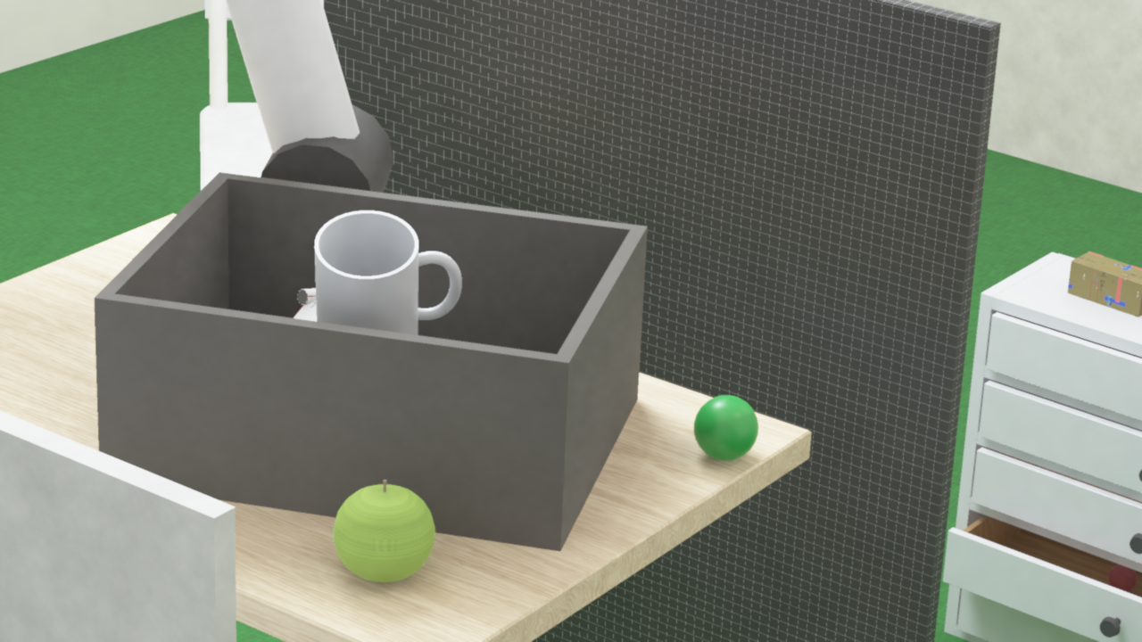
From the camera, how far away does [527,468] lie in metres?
2.283

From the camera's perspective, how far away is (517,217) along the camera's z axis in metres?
2.516

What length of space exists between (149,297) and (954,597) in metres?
1.883

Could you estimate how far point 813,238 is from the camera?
9.093 ft

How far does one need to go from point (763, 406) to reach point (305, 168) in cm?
56.4

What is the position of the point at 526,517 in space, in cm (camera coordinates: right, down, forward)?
(-3.6, 16.0, 230.1)

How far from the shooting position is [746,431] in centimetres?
243.9

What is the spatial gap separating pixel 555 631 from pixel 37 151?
276.6 centimetres

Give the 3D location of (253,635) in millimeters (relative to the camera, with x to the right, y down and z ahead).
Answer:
(-443, 439, 3950)

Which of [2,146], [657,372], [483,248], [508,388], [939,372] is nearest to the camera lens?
[508,388]

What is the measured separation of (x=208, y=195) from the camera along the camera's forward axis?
2.528 m

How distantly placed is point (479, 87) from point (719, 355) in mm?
382

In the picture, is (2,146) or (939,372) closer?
(939,372)

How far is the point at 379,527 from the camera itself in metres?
2.206

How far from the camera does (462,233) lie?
2.534m

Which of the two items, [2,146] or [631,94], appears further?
[2,146]

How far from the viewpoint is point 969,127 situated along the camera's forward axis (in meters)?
2.626
